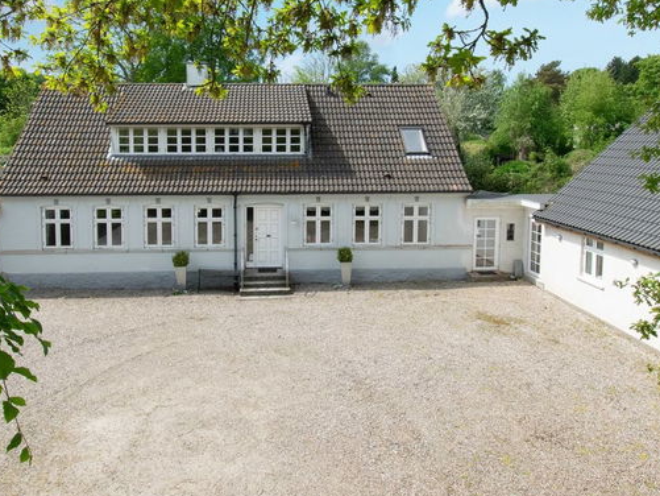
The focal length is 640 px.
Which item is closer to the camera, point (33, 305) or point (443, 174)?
point (33, 305)

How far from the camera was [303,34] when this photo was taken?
6.19 m

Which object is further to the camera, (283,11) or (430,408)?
(430,408)

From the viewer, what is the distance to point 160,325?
1550 cm

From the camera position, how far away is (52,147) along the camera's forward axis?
19916 millimetres

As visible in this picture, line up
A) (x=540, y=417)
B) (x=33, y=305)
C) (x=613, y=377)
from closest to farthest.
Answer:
1. (x=33, y=305)
2. (x=540, y=417)
3. (x=613, y=377)

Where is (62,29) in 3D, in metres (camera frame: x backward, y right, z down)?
(-6.08, -2.61, -2.13)

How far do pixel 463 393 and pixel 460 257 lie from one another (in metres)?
10.0

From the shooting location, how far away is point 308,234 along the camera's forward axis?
20243 millimetres

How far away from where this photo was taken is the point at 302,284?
66.0ft

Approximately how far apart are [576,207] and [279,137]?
9.13 m

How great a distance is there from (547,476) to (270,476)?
141 inches

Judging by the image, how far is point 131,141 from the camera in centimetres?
2004

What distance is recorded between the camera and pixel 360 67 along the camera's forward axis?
56431 mm

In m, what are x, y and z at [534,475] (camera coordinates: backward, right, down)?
(-8.56, 2.64, 2.95)

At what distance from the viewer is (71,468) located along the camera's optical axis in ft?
27.5

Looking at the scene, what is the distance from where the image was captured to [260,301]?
18.0 metres

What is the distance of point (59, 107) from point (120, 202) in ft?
15.5

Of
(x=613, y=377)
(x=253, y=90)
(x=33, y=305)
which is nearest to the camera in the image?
(x=33, y=305)

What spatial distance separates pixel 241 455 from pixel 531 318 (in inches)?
389

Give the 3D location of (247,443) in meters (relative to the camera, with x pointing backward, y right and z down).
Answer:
(-9.26, -1.21, 2.83)

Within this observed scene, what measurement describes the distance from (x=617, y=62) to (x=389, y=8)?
7983 centimetres
